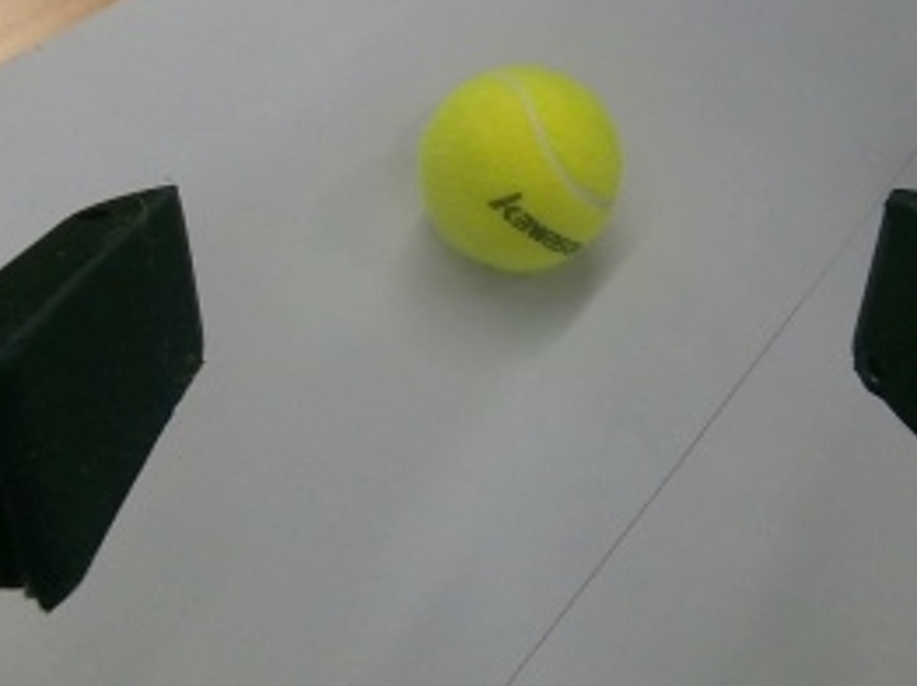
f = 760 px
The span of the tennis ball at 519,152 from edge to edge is 6.2 cm.
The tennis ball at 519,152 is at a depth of 22.2 cm.
